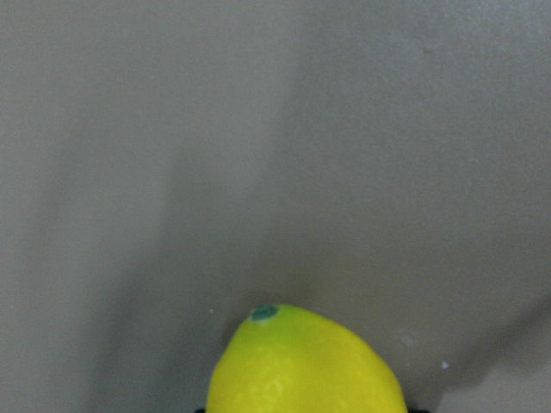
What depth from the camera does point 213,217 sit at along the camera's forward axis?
14.8 cm

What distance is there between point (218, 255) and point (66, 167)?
0.225ft

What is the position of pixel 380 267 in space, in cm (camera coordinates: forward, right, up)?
(14.1, 3.7, -2.2)

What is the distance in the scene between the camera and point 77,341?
172 mm

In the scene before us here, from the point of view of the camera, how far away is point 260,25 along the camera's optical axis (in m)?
0.131

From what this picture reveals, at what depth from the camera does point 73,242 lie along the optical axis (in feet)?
0.529

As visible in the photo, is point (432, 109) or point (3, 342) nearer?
point (432, 109)

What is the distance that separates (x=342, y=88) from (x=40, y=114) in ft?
0.372

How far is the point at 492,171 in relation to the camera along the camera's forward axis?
0.128 meters

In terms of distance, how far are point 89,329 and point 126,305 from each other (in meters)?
0.023

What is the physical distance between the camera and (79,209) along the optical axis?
15.8 centimetres

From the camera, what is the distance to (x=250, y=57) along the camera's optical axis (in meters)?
0.134

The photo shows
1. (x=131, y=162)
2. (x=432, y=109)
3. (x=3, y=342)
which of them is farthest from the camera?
(x=3, y=342)

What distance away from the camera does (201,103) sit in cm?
14.0

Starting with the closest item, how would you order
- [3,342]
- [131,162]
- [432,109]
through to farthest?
[432,109], [131,162], [3,342]

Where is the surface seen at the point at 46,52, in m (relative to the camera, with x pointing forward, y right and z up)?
(0.146, -0.084, 0.056)

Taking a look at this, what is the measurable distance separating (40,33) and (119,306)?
0.109m

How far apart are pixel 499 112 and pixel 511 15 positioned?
2.8 cm

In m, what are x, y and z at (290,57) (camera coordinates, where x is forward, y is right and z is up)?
(0.131, 0.005, 0.049)

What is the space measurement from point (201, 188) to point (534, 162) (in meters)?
0.112

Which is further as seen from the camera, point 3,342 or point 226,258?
point 3,342

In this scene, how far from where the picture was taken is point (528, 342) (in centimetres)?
13.8
